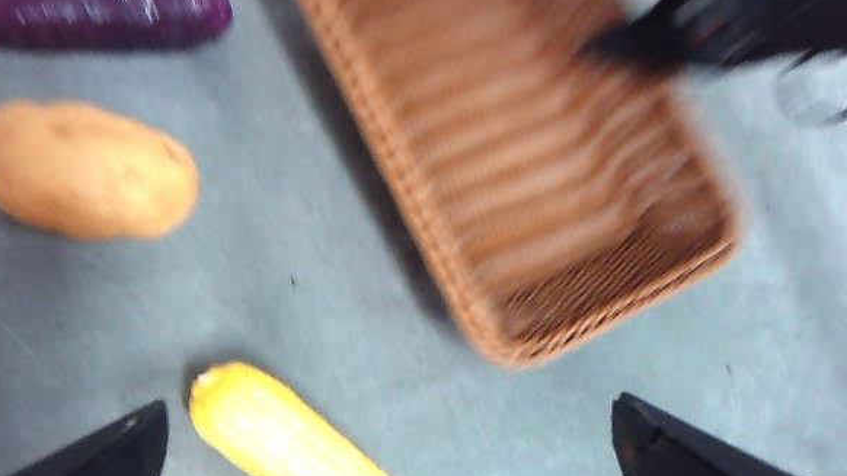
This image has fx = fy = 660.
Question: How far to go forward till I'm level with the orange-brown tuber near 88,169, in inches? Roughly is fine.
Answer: Close to 7 inches.

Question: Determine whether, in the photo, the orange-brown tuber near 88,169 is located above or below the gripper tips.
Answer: The orange-brown tuber near 88,169 appears above the gripper tips in the photo.

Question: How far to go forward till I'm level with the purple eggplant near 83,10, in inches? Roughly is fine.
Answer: Close to 10 inches.

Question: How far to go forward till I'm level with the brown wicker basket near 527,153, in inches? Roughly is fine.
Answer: Close to 14 inches.

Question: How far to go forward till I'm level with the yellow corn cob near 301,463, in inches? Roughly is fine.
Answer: Close to 6 inches.

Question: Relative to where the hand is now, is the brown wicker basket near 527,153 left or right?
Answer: Confirmed: right.

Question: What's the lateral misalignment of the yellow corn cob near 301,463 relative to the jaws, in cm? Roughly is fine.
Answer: That's 4 centimetres to the left.

